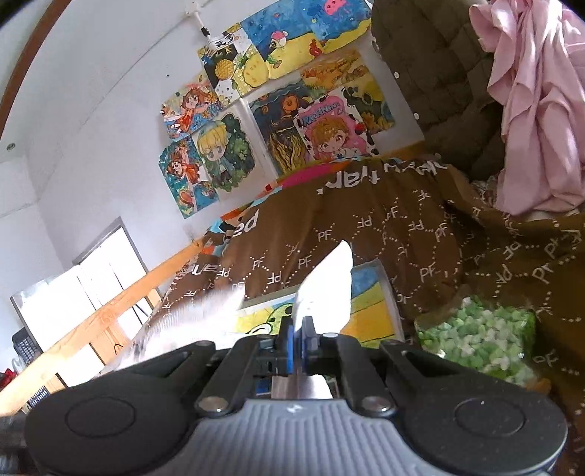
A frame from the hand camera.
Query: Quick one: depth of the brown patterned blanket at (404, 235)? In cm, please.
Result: 49.6 cm
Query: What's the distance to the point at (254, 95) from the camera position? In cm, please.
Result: 107.2 cm
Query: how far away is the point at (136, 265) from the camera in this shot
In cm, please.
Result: 161.9 cm
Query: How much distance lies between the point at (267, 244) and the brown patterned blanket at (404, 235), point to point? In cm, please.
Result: 33.7 cm
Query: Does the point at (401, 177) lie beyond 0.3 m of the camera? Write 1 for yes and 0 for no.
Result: 1
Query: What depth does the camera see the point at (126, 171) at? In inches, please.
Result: 54.4 in
